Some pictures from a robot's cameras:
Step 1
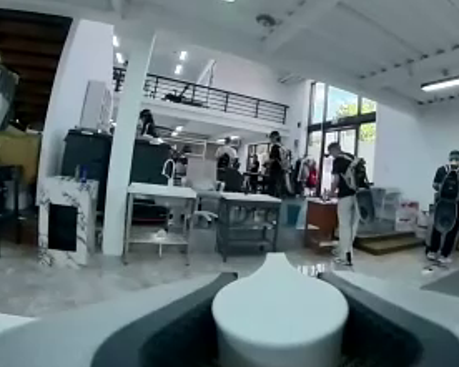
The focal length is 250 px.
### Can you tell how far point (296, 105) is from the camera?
5.48 meters

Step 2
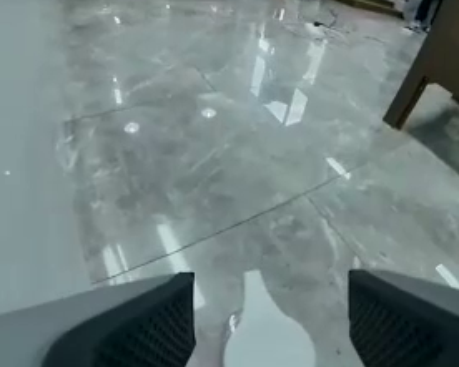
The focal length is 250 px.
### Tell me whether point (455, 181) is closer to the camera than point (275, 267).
no

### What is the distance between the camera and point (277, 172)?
0.51 meters

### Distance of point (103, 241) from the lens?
0.39 meters

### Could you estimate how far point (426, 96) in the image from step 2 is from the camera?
0.90 meters

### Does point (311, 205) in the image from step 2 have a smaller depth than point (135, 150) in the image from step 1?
yes

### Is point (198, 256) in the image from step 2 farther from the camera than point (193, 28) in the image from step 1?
no

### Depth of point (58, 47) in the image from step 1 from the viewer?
2.91 meters

